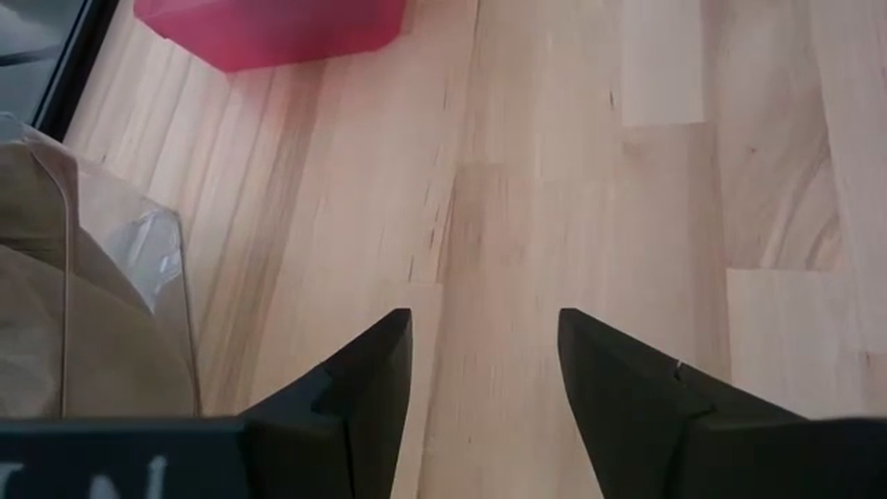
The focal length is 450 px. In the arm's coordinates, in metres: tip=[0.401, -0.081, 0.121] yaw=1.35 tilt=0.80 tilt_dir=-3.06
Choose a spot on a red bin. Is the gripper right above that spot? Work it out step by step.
Red bin: at (241, 33)
Spot straight below the gripper: (544, 390)
Gap right in the picture ≈ -0.188 m
Gap up in the picture ≈ 0.248 m
Picture right, in the arm's axes = (cos(yaw), sin(yaw)) = (cos(1.35), sin(1.35)) = (0.219, 0.976)
Picture up, in the arm's axes = (-sin(yaw), cos(yaw)) = (-0.976, 0.219)
Move = gap right · picture right + gap up · picture up = -0.188 · (0.219, 0.976) + 0.248 · (-0.976, 0.219) = (-0.283, -0.129) m
New position = tip + move = (0.401, -0.081) + (-0.283, -0.129) = (0.118, -0.210) m
Distance to move = √((-0.283)² + (-0.129)²) = 0.311 m
Lined up (within 0.02 m)? 0.311 ≥ 0.02, so no
